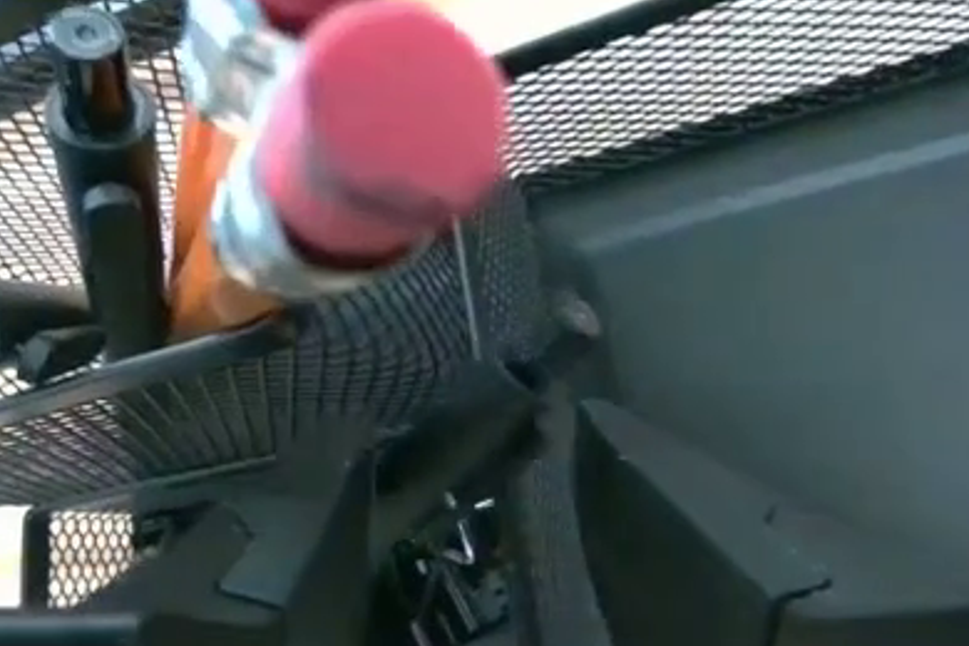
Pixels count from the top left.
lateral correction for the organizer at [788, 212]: right
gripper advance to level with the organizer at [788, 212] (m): 0.048
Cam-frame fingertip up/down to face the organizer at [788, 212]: up
